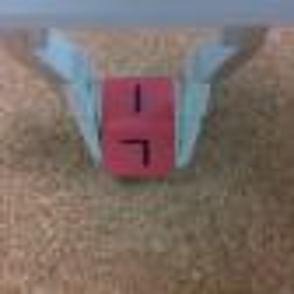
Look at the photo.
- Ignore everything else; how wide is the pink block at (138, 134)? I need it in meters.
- It measures about 0.033 meters.
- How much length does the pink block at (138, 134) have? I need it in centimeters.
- It's about 4.9 centimeters long.
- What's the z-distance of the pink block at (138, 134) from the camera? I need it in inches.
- About 6.8 inches.
